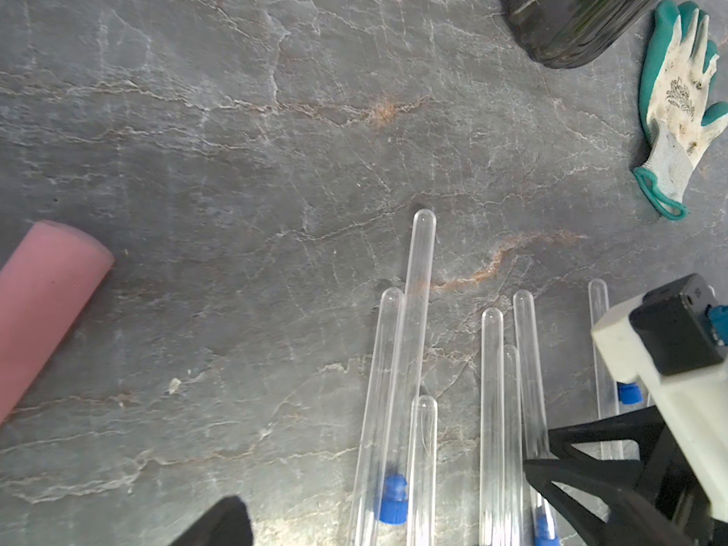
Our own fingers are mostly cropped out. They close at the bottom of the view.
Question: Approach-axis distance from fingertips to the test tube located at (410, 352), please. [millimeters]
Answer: Estimated 127 mm.

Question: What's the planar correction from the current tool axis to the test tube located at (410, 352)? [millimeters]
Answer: It's 6 mm left and 42 mm down.

